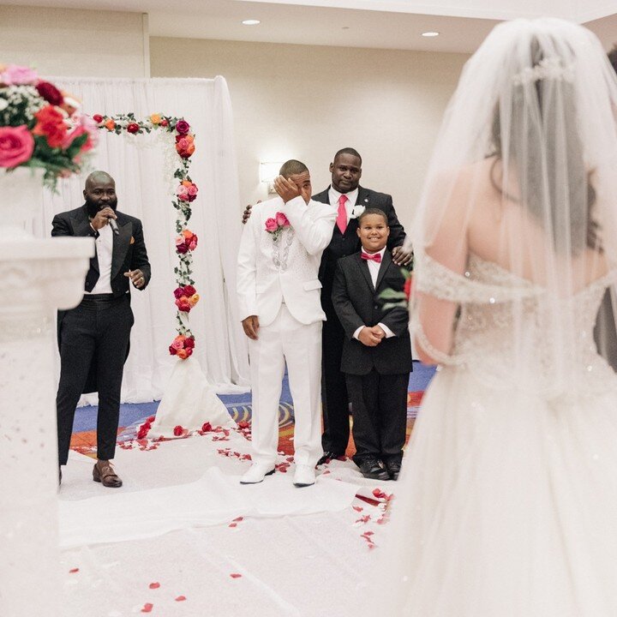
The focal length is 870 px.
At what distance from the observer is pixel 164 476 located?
16.8ft

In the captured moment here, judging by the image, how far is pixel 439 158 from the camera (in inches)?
79.4

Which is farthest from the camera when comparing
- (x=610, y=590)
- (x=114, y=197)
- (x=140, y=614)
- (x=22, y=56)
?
(x=22, y=56)

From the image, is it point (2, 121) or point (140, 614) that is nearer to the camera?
point (2, 121)

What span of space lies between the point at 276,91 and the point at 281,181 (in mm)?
4722

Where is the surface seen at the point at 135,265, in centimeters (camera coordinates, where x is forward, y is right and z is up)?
(512, -101, 25)

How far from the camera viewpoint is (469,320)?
2.04 metres

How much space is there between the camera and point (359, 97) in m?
9.52

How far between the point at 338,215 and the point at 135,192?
3051 mm

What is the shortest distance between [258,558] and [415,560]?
1788mm

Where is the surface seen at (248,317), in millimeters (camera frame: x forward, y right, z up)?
(4801, -328, -50)

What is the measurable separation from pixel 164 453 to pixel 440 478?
12.6ft

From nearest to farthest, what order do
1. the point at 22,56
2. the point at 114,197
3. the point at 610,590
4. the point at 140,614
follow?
the point at 610,590 → the point at 140,614 → the point at 114,197 → the point at 22,56

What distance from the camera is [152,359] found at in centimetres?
773

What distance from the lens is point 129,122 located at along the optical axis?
6094 mm

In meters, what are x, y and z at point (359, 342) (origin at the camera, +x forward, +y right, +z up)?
(4.85, 0.28, -0.19)

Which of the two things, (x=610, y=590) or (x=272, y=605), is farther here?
(x=272, y=605)

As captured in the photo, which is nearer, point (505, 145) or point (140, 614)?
point (505, 145)

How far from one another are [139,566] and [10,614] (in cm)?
178

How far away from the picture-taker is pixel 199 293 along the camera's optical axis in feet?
25.6

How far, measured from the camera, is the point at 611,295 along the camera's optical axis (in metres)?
2.09

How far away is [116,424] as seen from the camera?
4949mm

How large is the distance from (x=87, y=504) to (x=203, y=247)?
12.0 feet
